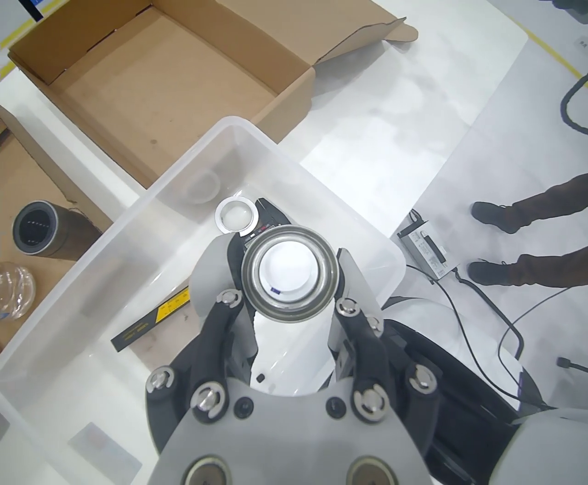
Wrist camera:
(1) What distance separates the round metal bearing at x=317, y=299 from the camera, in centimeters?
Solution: About 10.8 cm.
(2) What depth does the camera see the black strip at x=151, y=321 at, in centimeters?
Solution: Approximately 23.5 cm.
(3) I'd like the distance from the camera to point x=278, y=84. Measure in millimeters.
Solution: 279 mm.
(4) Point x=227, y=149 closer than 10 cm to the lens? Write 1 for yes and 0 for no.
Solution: 0
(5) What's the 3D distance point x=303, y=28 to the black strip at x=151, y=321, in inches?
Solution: About 15.1 in apart.
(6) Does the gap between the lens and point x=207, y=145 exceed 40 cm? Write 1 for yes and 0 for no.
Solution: 0
